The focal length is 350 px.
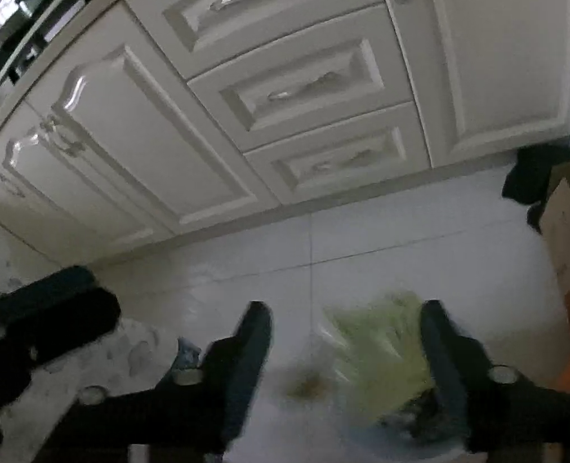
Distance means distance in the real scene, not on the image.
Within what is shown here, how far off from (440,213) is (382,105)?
0.327 metres

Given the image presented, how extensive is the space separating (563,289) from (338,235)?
57.2 centimetres

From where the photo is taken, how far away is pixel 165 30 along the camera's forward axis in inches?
19.75

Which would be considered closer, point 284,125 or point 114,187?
point 284,125

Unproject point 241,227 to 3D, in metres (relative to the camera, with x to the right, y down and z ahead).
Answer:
(-0.134, -0.011, 1.072)

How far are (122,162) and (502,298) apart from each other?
935 mm

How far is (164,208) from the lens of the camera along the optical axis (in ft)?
3.131

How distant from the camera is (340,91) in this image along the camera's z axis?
0.603m

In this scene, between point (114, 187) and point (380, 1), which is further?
point (114, 187)

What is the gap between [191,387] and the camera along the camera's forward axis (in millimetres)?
80

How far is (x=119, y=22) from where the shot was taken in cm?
48.0

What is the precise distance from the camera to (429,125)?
2.137 ft

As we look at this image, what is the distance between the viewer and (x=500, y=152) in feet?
2.376

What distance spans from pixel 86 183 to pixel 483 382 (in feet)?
3.373

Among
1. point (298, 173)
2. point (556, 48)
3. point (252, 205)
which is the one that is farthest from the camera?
point (252, 205)

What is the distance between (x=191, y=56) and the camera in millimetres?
550

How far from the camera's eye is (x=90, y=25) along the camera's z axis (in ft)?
1.565

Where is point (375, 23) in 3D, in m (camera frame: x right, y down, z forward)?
(0.135, -0.337, 0.475)

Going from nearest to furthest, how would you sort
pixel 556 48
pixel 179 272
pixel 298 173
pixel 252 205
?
pixel 556 48 < pixel 298 173 < pixel 252 205 < pixel 179 272

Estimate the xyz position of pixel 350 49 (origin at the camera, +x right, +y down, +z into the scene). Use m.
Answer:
(0.102, -0.308, 0.523)

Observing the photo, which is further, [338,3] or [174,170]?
[174,170]

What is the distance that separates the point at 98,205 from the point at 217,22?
2.322ft

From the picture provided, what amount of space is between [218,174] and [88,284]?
28.25 inches
